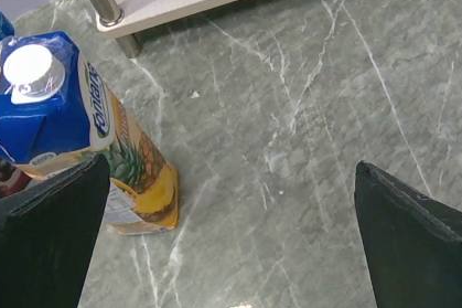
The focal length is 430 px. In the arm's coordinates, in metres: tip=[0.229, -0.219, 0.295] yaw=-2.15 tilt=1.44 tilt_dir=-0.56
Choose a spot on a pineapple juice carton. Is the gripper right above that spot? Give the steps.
Pineapple juice carton: pixel (40, 107)
Spot straight below the gripper: (279, 303)
Gap right in the picture ≈ -0.124 m
Gap up in the picture ≈ 0.073 m
Picture right, in the arm's axes = (cos(yaw), sin(yaw)) = (cos(-2.15), sin(-2.15)) = (-0.547, -0.837)
Picture up, in the arm's axes = (-sin(yaw), cos(yaw)) = (0.837, -0.547)
Move = gap right * picture right + gap up * picture up = -0.124 * (-0.547, -0.837) + 0.073 * (0.837, -0.547) = (0.129, 0.064) m
New position = tip + move = (0.229, -0.219) + (0.129, 0.064) = (0.358, -0.155) m
Distance to move = sqrt(0.129^2 + 0.064^2) = 0.144 m
Lined up (within 0.02 m)? 0.144 >= 0.02, so no
